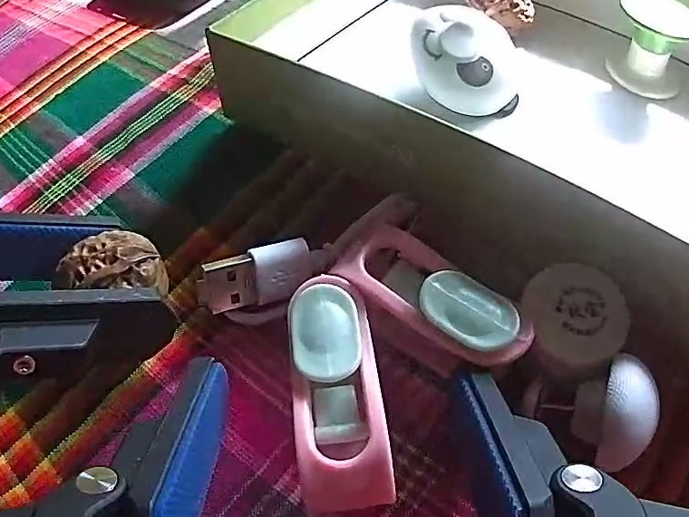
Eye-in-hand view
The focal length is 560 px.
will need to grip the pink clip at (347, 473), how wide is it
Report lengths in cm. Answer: 1.7 centimetres
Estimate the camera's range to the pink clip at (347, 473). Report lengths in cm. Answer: 9.7 centimetres
